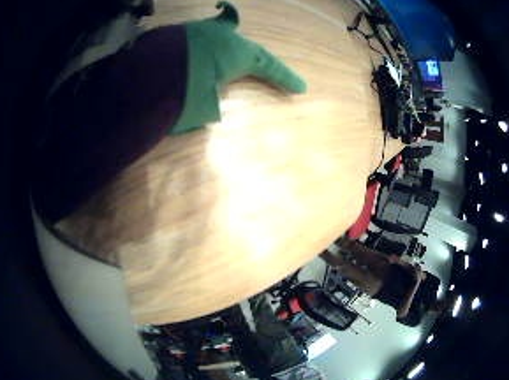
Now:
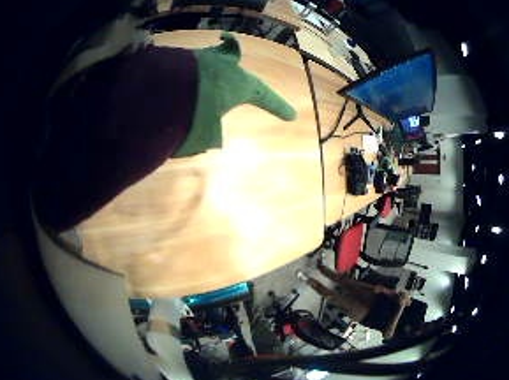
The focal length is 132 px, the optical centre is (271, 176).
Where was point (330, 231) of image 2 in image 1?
hidden
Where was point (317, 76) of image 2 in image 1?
out of view
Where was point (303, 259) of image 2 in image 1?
hidden
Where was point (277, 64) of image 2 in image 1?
out of view
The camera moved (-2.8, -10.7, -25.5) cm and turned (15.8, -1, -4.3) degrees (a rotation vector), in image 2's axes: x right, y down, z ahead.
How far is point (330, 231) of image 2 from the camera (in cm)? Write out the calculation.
Match in image 1: hidden, so can't triangulate
Depth by eye ≈ 142.4 cm
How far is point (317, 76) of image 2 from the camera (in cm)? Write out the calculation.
Match in image 1: out of view, so can't triangulate
Depth by eye ≈ 48.6 cm
